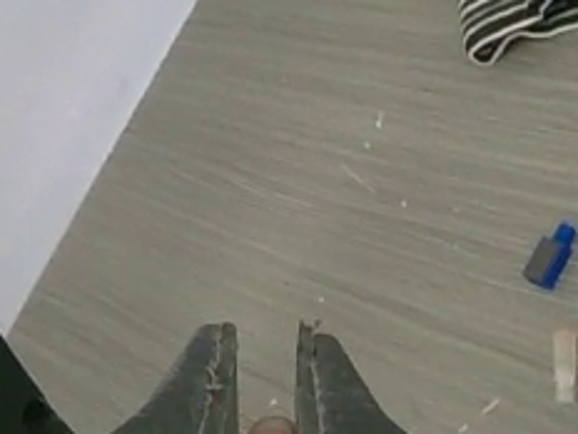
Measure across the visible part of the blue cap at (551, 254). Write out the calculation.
True size ≈ 3.5 cm
Opposite edges: (536, 286), (567, 224)
Apparent size = √((567 - 536)² + (286 - 224)²) = 69 px
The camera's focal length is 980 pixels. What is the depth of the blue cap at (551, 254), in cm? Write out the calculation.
Depth = focal length · true size / apparent size = 980 · 3.5 / 69 = 49.7 cm
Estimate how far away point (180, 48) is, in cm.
77.3
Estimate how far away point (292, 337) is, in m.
0.572
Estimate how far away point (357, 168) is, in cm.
60.0
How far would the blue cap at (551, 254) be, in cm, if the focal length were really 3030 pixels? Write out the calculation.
Depth = focal length · true size / apparent size = 3030 · 3.5 / 69 = 153.7 cm
